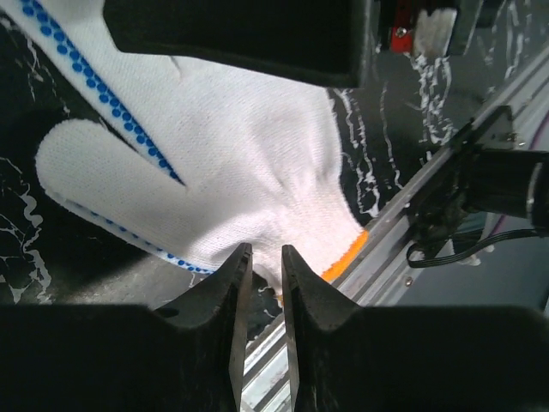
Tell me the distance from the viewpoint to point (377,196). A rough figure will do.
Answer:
Looking through the camera, point (377,196) is about 27 cm away.
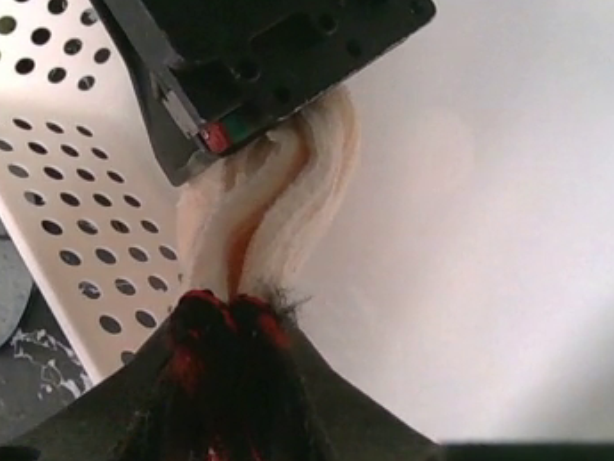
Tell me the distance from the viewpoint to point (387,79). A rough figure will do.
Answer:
Looking through the camera, point (387,79) is about 24 cm away.
